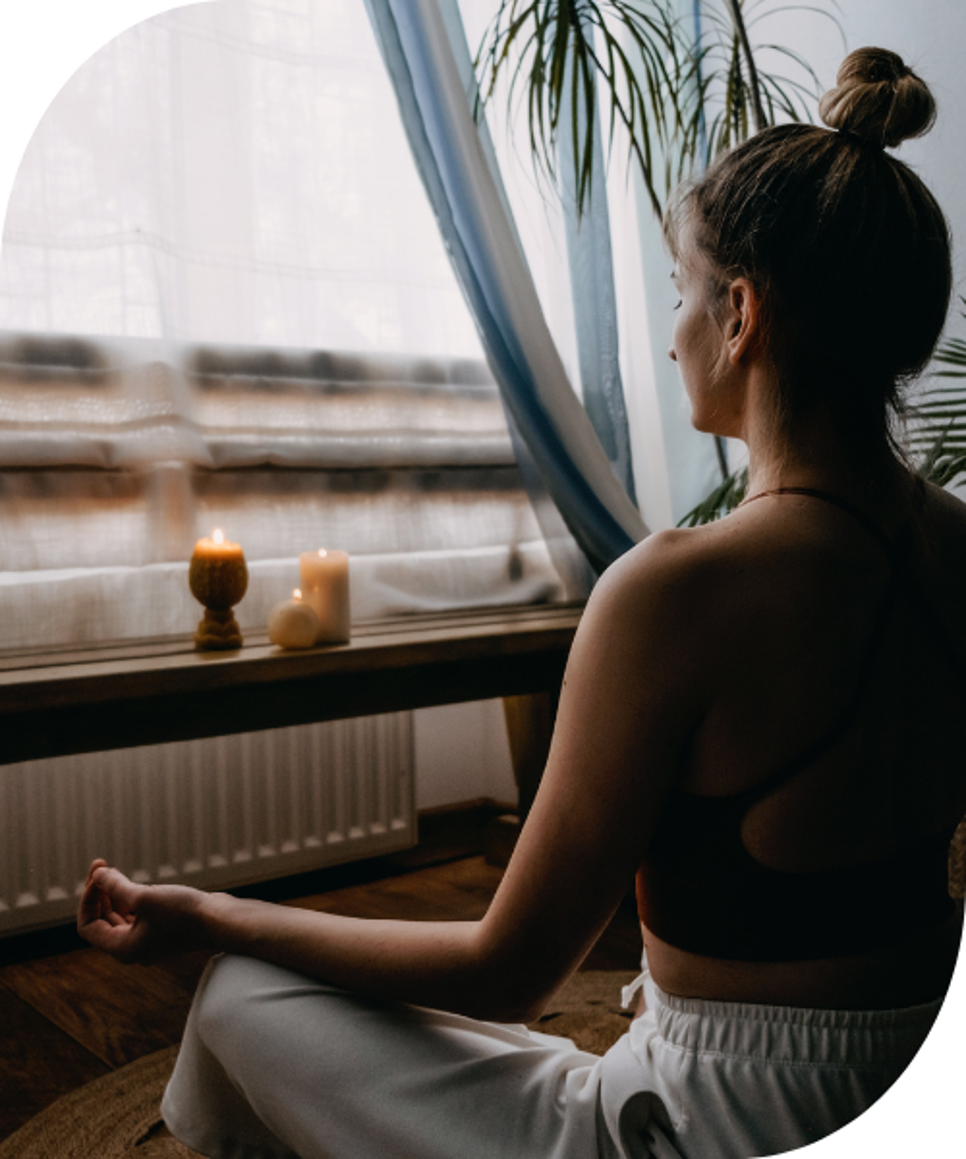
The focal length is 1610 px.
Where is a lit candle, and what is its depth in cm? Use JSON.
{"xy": [217, 590], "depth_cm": 176.2}
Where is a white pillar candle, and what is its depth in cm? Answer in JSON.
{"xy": [327, 592], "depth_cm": 181.6}
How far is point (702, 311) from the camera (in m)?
1.102
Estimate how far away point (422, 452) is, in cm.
208.3
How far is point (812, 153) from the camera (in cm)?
104.5
